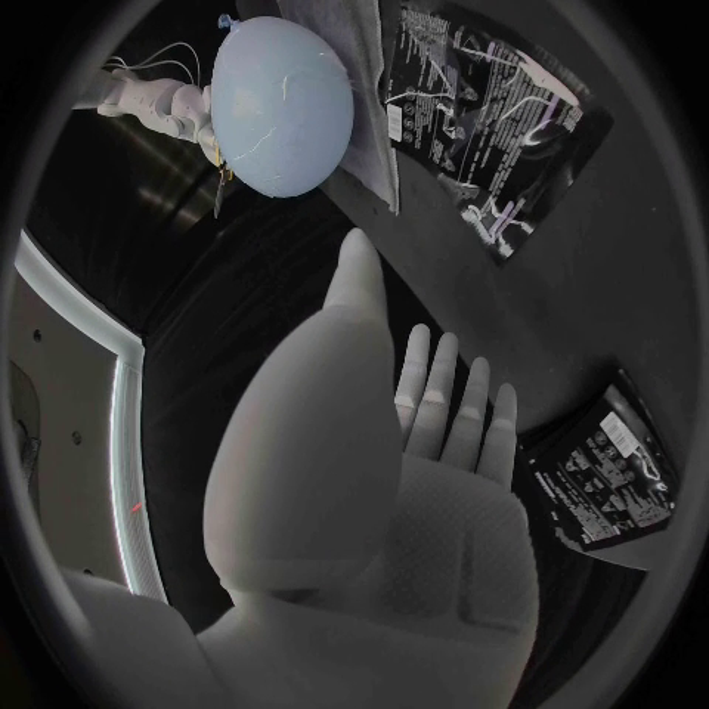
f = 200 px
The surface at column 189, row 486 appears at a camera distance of 65.0cm.
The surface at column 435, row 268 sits 26.8cm from the camera.
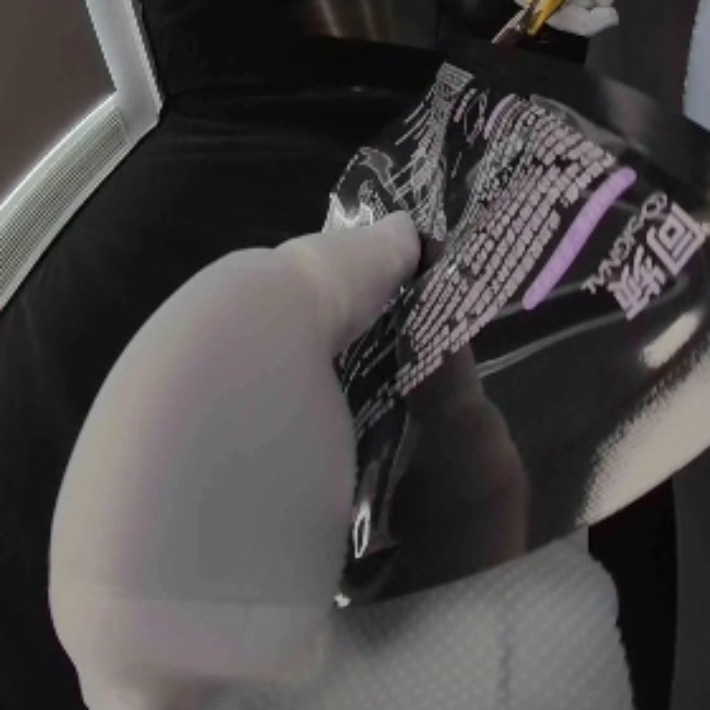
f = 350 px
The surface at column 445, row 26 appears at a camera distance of 84.0cm.
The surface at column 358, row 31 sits 91.2cm from the camera.
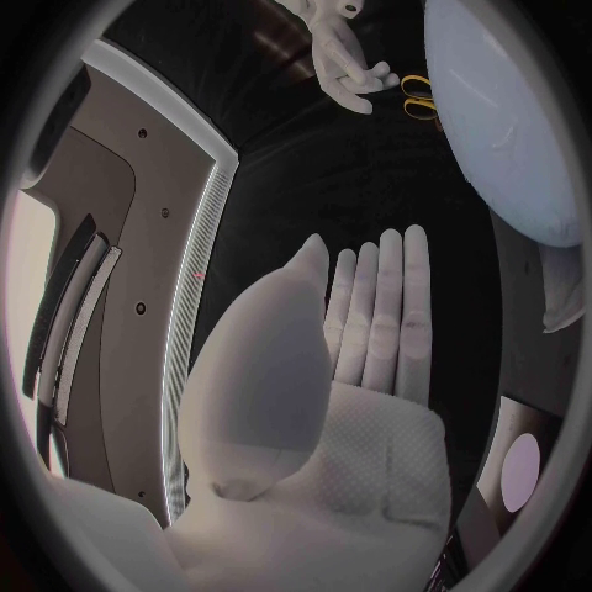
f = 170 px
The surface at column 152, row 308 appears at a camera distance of 92.8cm.
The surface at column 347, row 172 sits 74.2cm from the camera.
